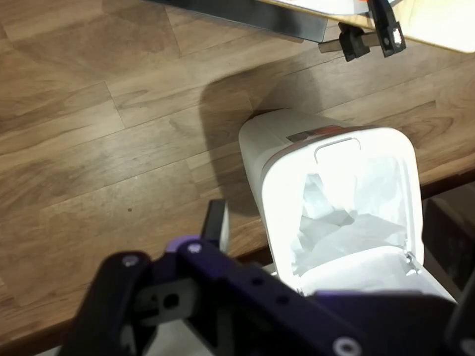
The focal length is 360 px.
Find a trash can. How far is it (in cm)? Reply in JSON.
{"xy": [344, 196], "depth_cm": 97.0}
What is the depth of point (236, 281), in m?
0.09
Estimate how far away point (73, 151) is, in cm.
113.7
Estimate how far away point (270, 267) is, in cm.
127.0
